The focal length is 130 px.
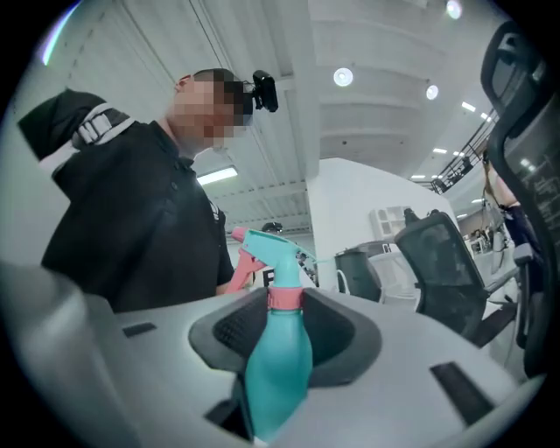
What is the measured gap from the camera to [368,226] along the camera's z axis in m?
2.422

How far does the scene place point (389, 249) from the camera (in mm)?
1197

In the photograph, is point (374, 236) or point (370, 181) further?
point (370, 181)

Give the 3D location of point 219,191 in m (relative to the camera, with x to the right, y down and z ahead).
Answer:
(-1.523, -0.734, 2.812)

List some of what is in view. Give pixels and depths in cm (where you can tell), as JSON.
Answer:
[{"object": "person", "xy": [130, 218]}, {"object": "teal spray bottle", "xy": [277, 376]}, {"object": "pink collar", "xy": [285, 298], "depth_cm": 10.0}, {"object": "black mesh chair", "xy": [445, 262]}]

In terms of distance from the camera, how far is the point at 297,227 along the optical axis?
16.178ft

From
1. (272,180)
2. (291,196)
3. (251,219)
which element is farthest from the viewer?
(251,219)

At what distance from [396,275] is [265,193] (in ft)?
8.676

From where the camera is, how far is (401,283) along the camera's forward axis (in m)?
0.758

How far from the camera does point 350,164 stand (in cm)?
301.3

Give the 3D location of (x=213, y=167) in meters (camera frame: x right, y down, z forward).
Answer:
(-1.284, -0.998, 2.106)

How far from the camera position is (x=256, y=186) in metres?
2.780

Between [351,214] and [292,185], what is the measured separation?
4.468ft

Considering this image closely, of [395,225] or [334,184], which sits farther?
[334,184]

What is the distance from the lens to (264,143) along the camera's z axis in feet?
5.852

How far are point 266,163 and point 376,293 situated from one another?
7.836 feet

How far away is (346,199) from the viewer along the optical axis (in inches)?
104.86

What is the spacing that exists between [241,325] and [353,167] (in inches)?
144.11
